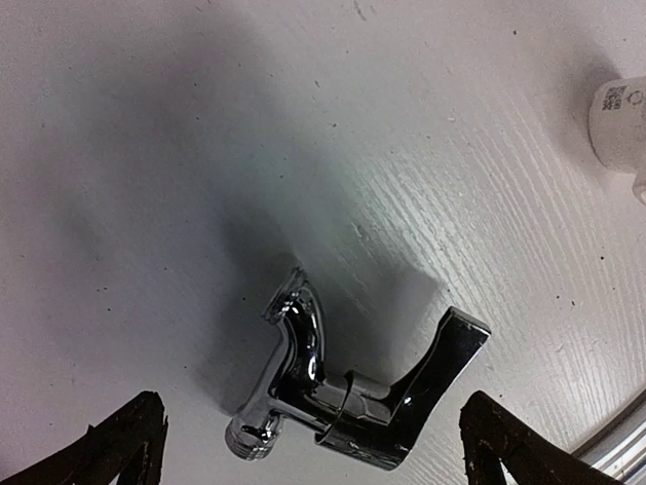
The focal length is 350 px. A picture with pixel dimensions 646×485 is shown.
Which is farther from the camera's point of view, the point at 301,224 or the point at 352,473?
the point at 352,473

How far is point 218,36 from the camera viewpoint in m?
0.095

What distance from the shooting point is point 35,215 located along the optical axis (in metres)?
0.109

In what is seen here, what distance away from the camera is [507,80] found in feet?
0.324

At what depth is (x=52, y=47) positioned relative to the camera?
0.304 ft

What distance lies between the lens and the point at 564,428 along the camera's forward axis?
0.139m

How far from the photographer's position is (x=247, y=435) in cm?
11.3

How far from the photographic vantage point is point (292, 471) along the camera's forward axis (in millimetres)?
140

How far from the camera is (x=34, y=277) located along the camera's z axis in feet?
0.381

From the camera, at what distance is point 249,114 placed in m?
0.102

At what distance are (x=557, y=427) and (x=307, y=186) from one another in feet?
0.576

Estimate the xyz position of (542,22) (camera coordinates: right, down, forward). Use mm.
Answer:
(81, -80, 93)

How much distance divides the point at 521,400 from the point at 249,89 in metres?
0.168

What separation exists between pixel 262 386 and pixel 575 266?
0.128 m

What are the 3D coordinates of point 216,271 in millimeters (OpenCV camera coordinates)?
(-36, 10, 115)

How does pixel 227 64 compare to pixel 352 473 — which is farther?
pixel 352 473

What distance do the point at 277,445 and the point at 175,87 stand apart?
14.7 cm

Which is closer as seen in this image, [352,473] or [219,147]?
[219,147]

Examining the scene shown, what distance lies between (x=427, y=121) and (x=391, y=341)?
0.252 ft

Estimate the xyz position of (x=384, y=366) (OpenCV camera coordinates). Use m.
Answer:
(0.023, 0.046, 0.124)

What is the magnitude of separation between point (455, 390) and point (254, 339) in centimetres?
8.4
